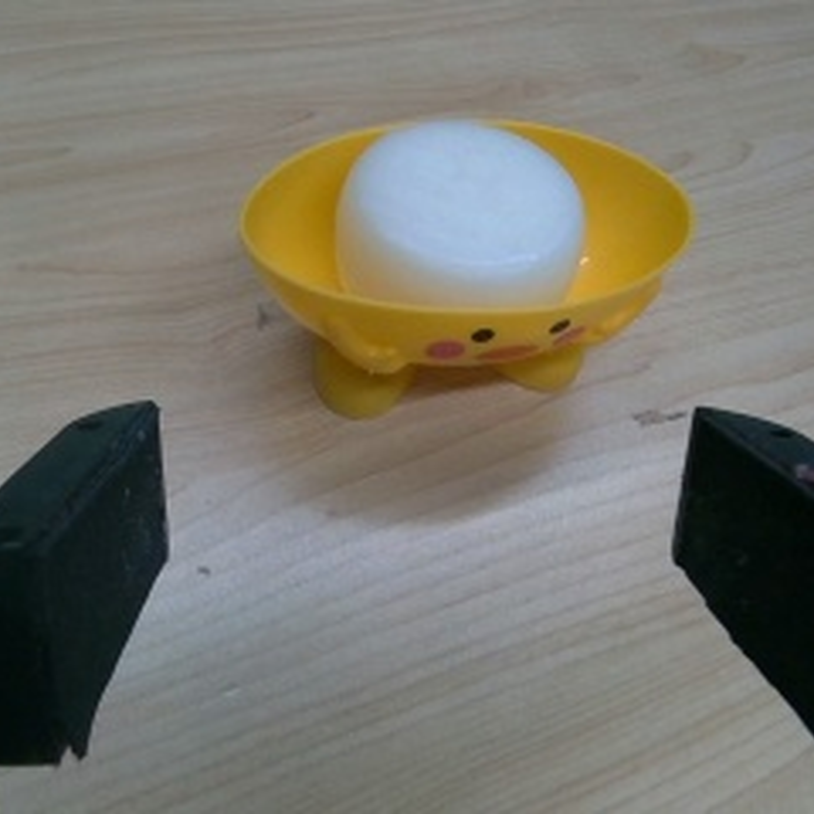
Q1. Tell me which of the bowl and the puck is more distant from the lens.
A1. bowl

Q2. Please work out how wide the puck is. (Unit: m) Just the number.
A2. 0.063

